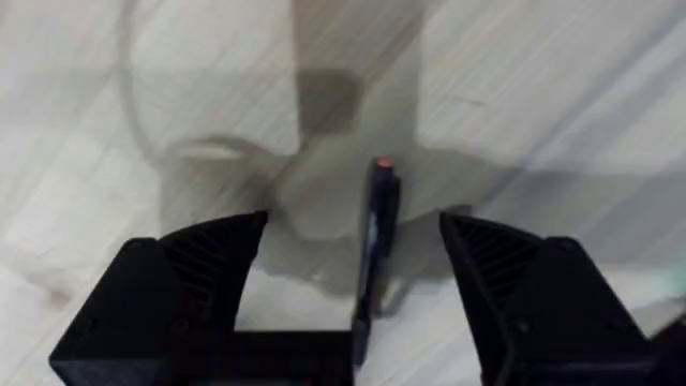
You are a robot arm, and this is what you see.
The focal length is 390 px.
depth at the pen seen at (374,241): 0.21 metres
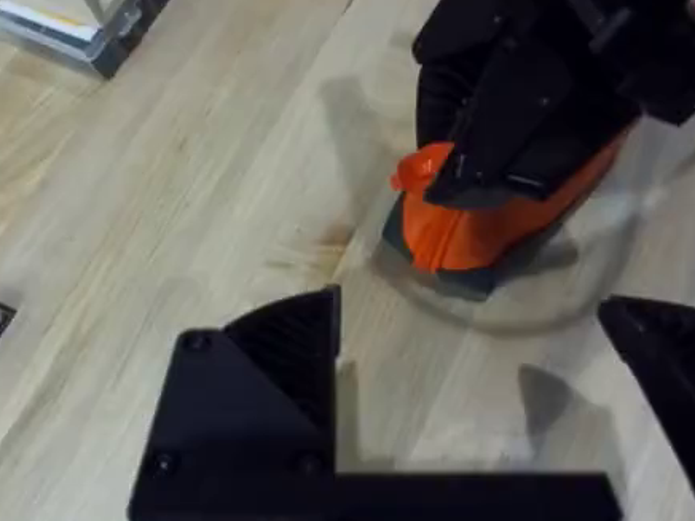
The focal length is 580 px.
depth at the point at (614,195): 0.38 metres
